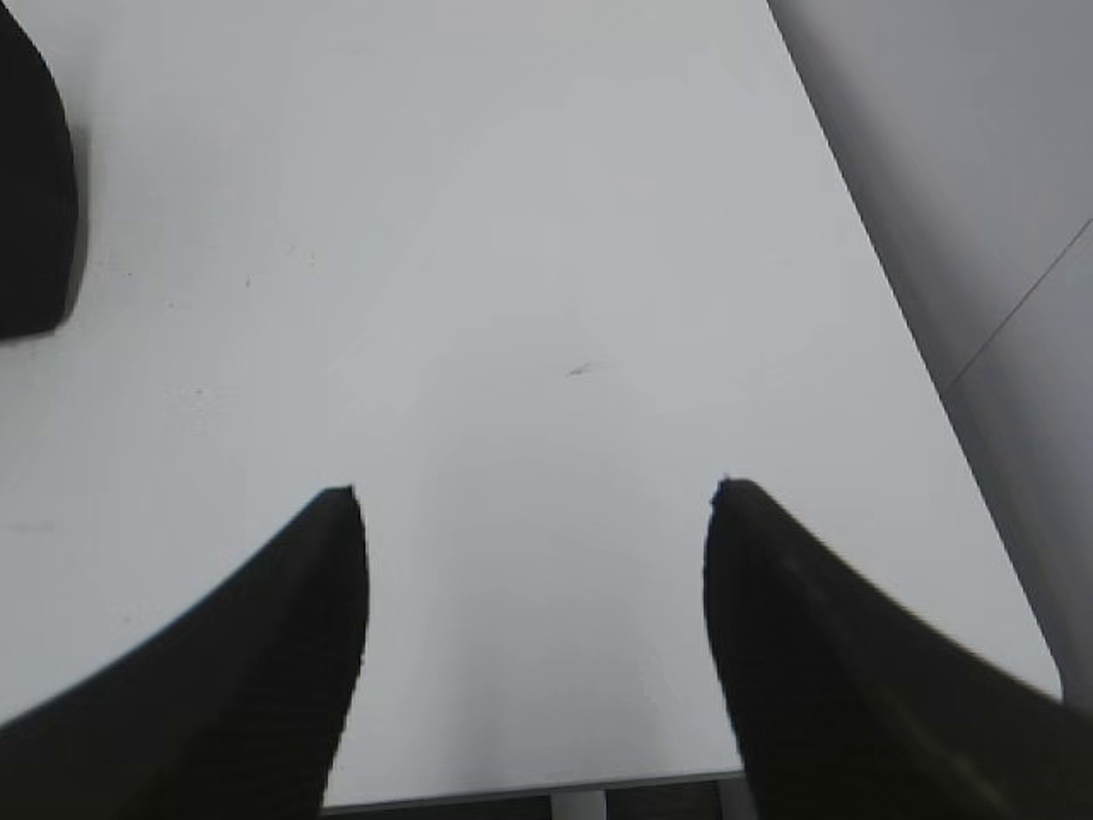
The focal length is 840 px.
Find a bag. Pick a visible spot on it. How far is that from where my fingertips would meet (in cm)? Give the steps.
Where the fingertips would meet: at (542, 554), depth: about 12.1 cm
Bag: at (26, 188), depth: about 38.1 cm
Forward = object depth - fingertip depth = 38.1 - 12.1 = 26.0 cm
Right of the fingertips: about -23.5 cm
Down from the fingertips: about -11.1 cm
Distance = sqrt(forward^2 + right^2 + down^2) = sqrt(26.0^2 + (-23.5)^2 + (-11.1)^2) = 36.8 cm
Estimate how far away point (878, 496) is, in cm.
37.4
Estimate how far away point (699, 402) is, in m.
0.396
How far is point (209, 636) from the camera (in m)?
0.080
